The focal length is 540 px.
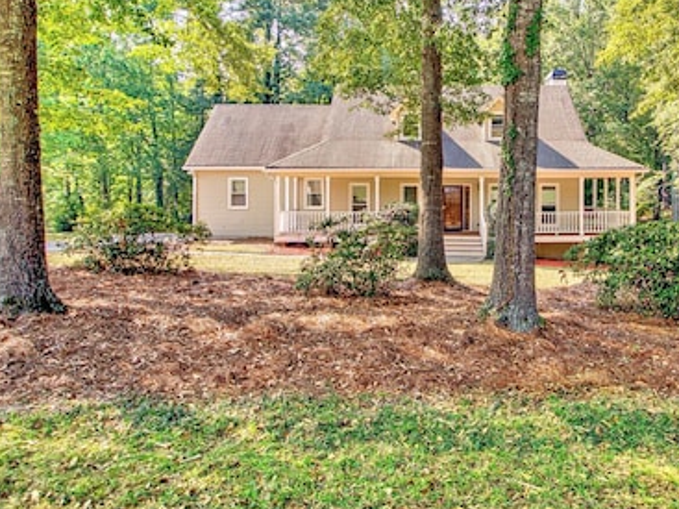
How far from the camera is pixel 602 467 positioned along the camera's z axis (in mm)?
3075

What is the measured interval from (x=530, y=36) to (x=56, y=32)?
10027 millimetres

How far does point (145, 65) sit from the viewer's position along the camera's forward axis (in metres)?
27.1

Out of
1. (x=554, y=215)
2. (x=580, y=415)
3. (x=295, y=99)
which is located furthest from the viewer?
(x=295, y=99)

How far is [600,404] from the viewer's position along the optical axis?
4.04 meters

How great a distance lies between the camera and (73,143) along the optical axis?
83.1 feet

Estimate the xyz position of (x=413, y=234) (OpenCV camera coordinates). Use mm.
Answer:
(1397, -387, 9711)

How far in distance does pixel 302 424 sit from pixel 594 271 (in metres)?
4.89

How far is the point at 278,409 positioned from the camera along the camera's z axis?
13.9ft

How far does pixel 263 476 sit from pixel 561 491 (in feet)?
5.39

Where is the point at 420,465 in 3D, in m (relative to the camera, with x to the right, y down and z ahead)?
(0.51, 1.24, 3.25)

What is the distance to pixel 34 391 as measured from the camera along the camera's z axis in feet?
15.4

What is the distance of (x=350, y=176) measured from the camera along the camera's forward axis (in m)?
18.8

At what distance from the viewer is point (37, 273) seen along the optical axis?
6.56 metres

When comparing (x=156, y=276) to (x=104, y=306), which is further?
(x=156, y=276)

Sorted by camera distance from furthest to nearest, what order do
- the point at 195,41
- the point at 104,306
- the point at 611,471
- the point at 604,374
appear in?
the point at 195,41
the point at 104,306
the point at 604,374
the point at 611,471

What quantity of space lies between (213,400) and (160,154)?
1096 inches

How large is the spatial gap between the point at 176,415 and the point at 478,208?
15.8m

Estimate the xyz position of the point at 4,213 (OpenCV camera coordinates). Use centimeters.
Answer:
(-351, -48, 652)

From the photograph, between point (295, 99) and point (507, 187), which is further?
point (295, 99)

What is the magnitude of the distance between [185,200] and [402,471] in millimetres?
30012

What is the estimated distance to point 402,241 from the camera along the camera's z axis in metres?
7.94

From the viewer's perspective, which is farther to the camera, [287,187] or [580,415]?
[287,187]
